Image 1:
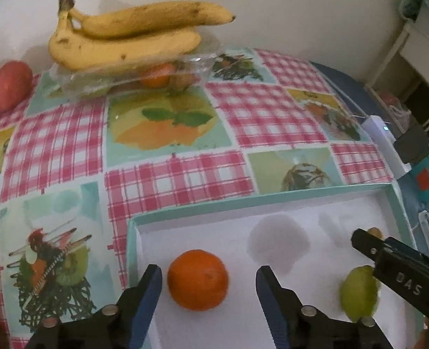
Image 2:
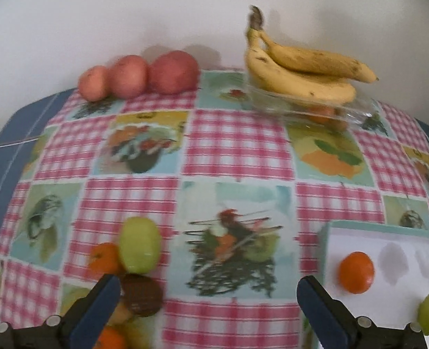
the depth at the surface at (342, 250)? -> 0.176 m.
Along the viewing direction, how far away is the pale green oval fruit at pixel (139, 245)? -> 0.156 m.
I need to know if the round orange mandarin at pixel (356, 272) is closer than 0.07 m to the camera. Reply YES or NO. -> NO.
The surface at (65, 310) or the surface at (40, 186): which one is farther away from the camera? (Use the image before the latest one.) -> The surface at (40, 186).
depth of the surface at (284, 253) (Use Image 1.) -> 0.156 m.
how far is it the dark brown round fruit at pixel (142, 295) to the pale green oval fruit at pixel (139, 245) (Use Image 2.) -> 0.041 m.
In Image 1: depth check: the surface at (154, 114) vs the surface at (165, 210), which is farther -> The surface at (154, 114).
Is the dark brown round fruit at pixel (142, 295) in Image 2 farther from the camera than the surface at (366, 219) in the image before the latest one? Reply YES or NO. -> NO.
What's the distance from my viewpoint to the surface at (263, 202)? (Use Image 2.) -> 0.209 m.
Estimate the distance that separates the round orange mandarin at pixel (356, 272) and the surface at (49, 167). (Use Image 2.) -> 0.401 m.
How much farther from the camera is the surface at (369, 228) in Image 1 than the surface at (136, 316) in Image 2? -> 0.041 m.
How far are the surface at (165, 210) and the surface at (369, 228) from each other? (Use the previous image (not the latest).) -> 0.217 m.
